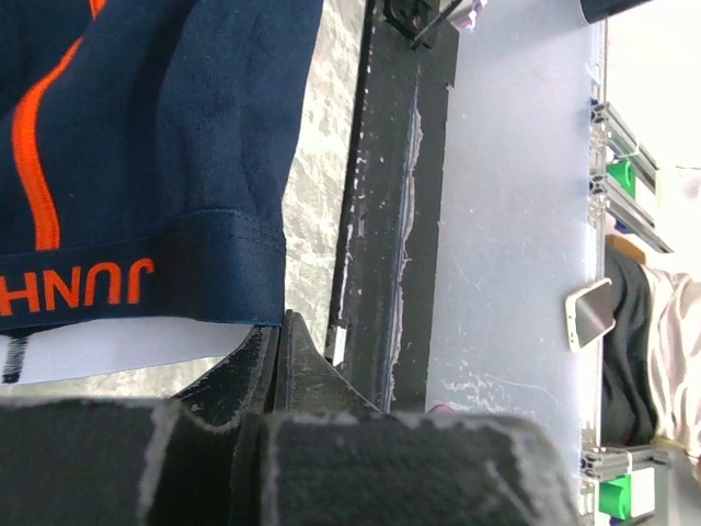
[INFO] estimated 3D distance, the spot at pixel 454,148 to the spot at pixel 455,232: 8.7 centimetres
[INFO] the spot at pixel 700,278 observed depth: 105.3 centimetres
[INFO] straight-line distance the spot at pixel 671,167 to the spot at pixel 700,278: 26.0 centimetres
